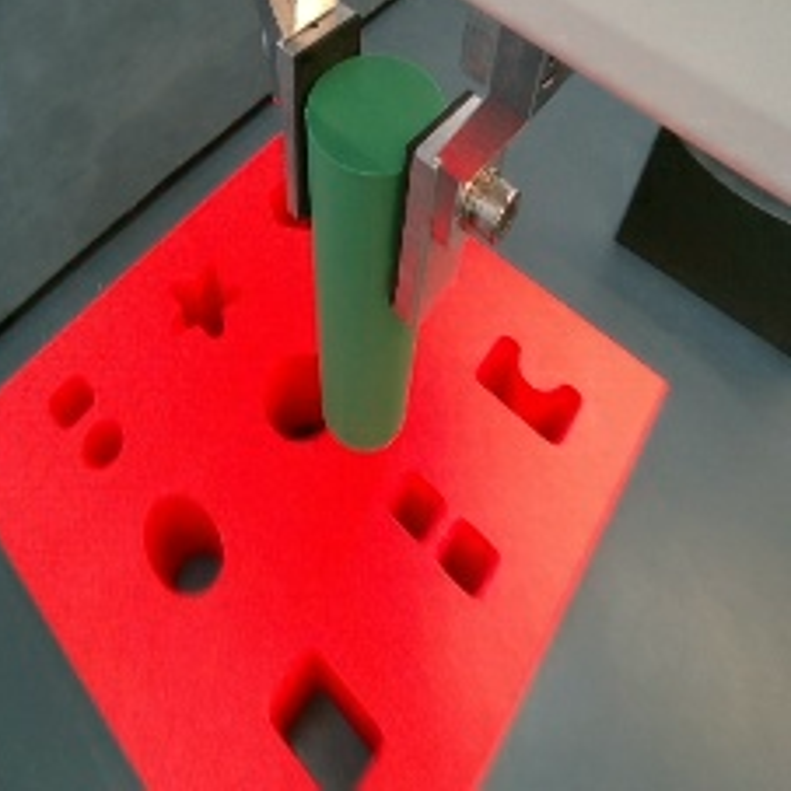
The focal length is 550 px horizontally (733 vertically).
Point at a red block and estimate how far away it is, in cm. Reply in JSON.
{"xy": [421, 582], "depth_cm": 20.7}
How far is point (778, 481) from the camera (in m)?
0.277
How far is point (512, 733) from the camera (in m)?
0.229
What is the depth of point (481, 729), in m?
0.184
